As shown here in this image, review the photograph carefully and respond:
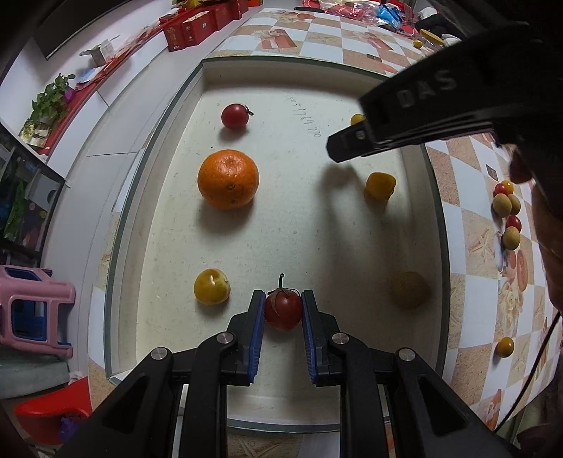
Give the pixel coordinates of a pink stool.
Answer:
(31, 313)

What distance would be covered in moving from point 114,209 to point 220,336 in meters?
0.154

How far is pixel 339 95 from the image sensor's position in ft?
0.605

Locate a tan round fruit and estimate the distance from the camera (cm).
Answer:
[410,289], 11.7 cm

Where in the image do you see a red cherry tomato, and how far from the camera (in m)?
[283, 313], 0.107 m

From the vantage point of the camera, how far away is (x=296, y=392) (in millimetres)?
116

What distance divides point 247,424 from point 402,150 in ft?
0.781

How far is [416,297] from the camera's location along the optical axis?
0.379 feet

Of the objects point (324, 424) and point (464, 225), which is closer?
point (324, 424)

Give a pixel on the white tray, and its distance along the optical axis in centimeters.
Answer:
[147,169], 12.7 centimeters

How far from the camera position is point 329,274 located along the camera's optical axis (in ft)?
0.447

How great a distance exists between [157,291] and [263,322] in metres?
0.083

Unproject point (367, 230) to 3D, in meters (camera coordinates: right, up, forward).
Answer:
(0.059, 0.007, 0.145)

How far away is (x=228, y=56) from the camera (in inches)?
6.17

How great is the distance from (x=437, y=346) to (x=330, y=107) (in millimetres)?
215

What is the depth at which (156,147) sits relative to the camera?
0.132 meters

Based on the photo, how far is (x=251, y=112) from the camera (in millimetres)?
159

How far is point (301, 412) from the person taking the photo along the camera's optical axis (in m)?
0.100

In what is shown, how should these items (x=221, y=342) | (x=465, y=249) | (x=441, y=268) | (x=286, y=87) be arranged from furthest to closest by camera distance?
(x=286, y=87) > (x=465, y=249) > (x=441, y=268) > (x=221, y=342)

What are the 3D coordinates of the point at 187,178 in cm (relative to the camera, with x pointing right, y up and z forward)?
(-7.5, 4.8, 15.2)

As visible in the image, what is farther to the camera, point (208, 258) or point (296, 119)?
point (296, 119)
